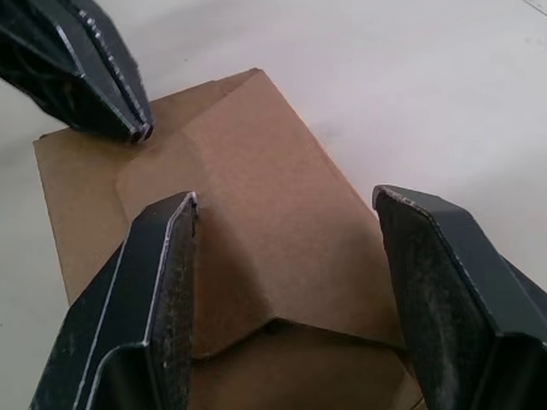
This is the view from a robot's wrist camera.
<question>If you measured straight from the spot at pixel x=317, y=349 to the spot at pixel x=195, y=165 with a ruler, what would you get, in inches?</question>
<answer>around 1.9 inches</answer>
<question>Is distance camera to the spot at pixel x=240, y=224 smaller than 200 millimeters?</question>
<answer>yes</answer>
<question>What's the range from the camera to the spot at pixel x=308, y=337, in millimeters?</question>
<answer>around 91 millimeters</answer>
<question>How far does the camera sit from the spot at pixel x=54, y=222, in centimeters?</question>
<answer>around 11.3 centimeters</answer>
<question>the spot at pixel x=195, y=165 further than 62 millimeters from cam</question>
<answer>yes</answer>
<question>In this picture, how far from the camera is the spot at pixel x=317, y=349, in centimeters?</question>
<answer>around 9.0 centimeters</answer>
